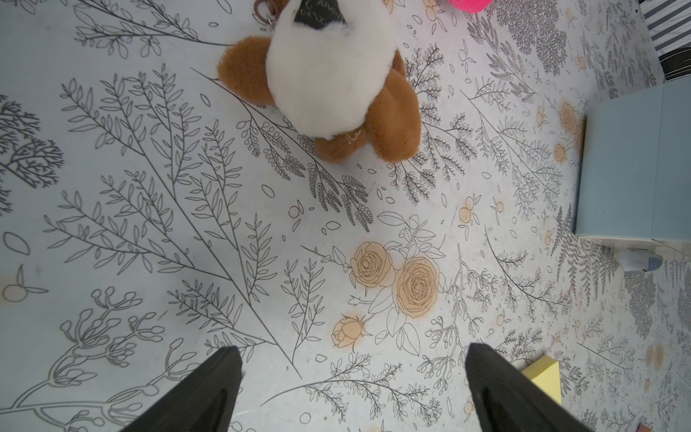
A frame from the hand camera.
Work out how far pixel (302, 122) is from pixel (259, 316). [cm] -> About 9.2 cm.
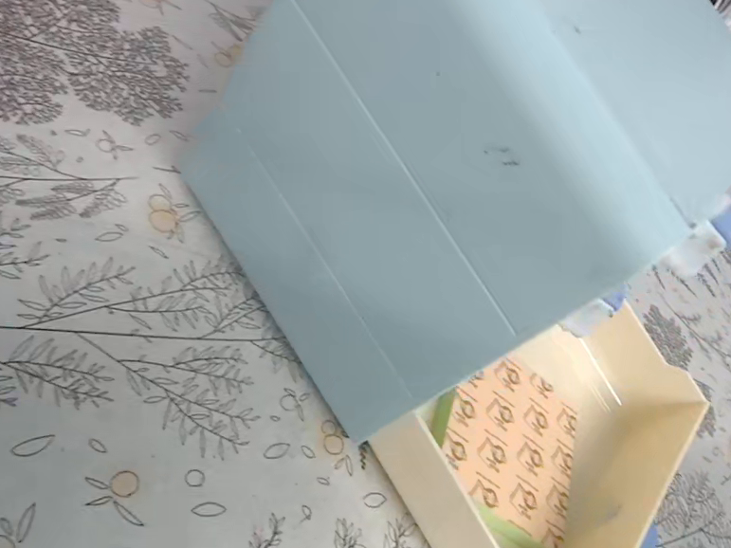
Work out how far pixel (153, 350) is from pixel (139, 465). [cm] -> About 3.9 cm.
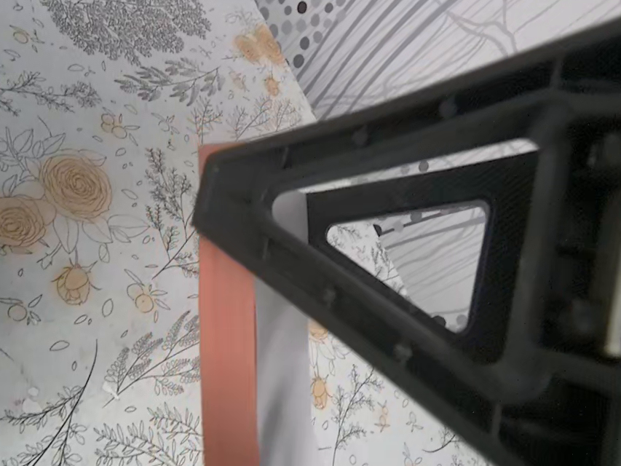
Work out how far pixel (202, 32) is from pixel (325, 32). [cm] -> About 17.6 cm.
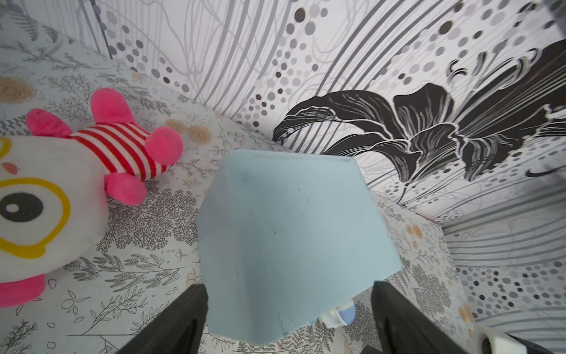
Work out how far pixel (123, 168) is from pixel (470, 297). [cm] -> About 88.3 cm.
